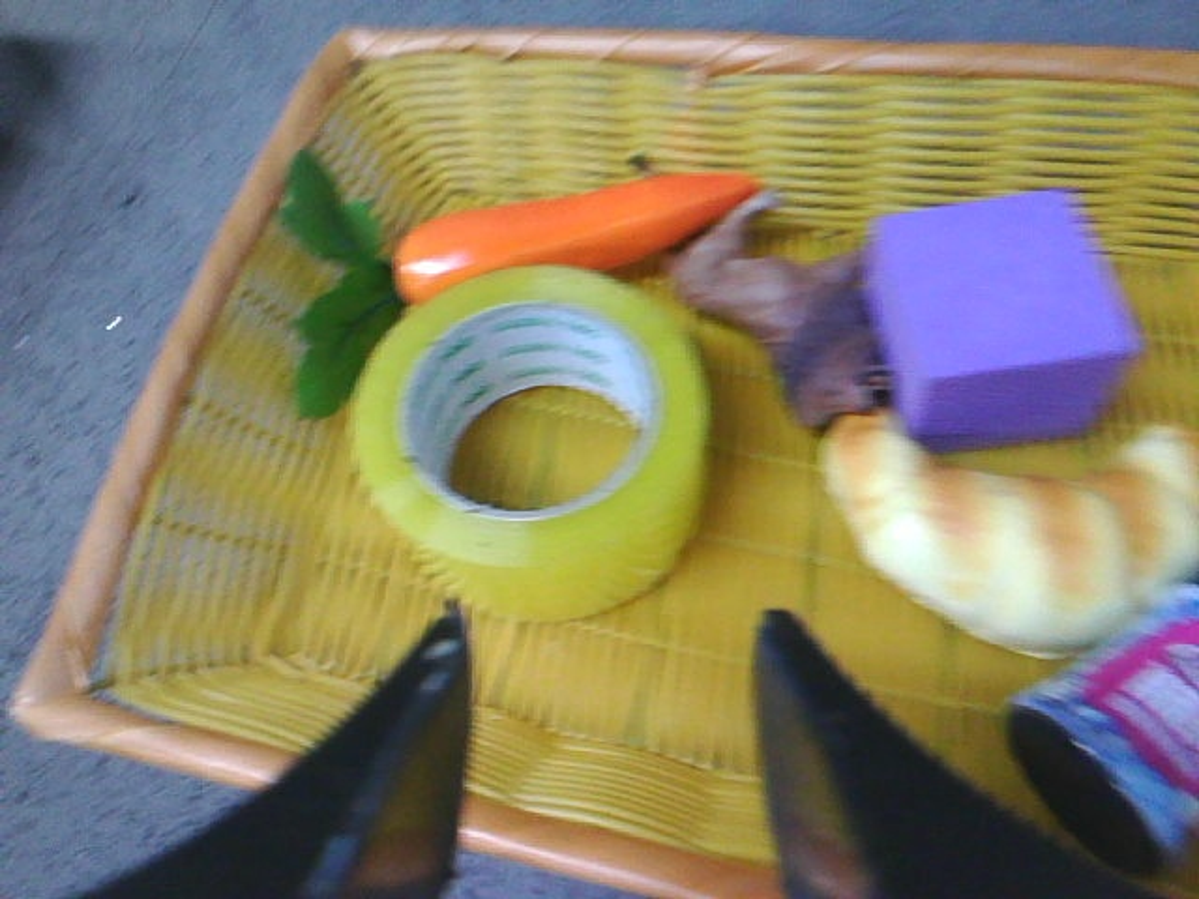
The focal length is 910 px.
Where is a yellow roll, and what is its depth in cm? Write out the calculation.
Pixel: (510, 332)
Endpoints: (530, 266), (530, 618)
Span in pixels = 618 - 266 = 352 px
True span: about 11.8 cm
Depth = focal length * true span / span in pixels = 910 * 11.8 / 352 = 30.5 cm
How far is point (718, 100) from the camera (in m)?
0.350
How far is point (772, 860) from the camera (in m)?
0.204
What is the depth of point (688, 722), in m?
0.277
